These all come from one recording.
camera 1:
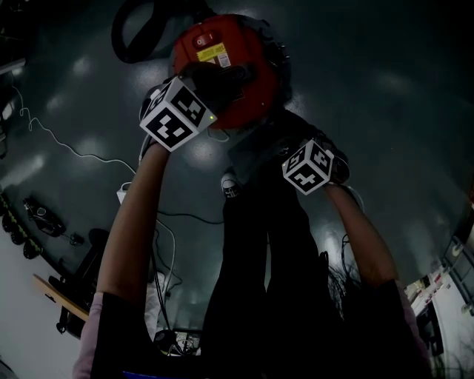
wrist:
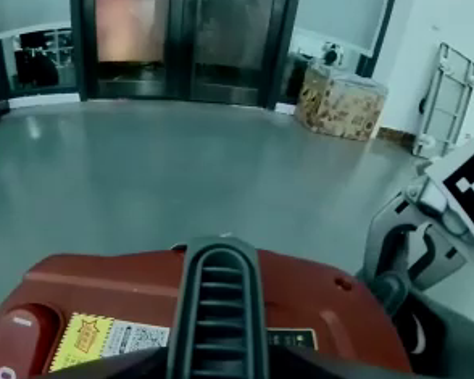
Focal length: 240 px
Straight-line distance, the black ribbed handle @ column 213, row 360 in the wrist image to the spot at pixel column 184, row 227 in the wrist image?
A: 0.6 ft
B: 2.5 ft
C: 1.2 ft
B
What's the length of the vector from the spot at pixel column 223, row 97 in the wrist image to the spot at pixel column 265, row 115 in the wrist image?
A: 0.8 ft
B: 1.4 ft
B
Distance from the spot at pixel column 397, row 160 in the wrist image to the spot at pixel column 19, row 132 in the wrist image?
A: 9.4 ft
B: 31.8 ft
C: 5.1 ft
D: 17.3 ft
A
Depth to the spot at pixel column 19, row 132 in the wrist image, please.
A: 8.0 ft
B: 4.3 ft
B
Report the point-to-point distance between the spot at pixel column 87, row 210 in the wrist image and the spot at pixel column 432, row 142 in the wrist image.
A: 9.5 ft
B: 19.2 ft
A
